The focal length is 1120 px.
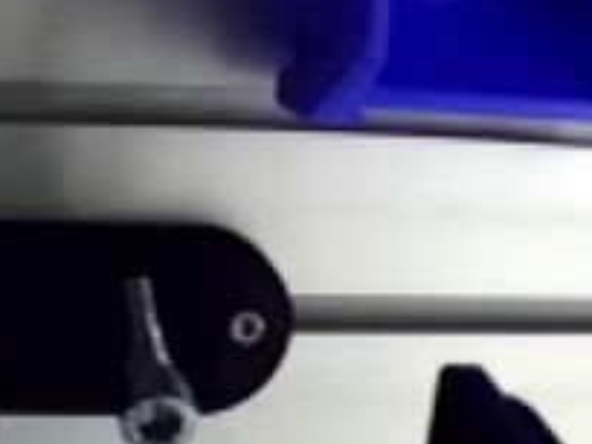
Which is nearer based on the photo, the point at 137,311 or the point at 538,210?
the point at 137,311

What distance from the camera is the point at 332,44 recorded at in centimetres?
20.4

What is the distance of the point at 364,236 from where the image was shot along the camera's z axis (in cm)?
27.5

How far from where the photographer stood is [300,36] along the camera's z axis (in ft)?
0.748

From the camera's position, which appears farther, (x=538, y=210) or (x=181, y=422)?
(x=538, y=210)

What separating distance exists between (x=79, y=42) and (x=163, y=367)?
77mm

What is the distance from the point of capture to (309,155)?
0.267m

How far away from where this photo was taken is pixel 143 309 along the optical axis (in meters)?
0.242

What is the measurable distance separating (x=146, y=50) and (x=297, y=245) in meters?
0.060

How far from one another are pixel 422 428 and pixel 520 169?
71mm

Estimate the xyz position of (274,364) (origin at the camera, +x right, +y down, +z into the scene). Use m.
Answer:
(-0.005, 0.034, 0.265)

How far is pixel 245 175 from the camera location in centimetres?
26.4

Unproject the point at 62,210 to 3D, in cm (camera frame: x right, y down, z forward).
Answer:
(-5.4, -0.3, 25.5)

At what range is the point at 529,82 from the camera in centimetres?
24.1

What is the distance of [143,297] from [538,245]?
10.7 cm

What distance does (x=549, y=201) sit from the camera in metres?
0.285

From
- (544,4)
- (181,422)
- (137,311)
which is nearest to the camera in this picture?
(181,422)

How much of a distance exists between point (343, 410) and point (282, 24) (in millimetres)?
99

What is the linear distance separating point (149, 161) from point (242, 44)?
0.114 feet

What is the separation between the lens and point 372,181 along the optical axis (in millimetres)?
273

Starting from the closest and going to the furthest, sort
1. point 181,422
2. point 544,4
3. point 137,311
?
point 181,422, point 137,311, point 544,4

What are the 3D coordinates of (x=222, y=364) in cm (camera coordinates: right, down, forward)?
(-1.7, 3.3, 26.0)
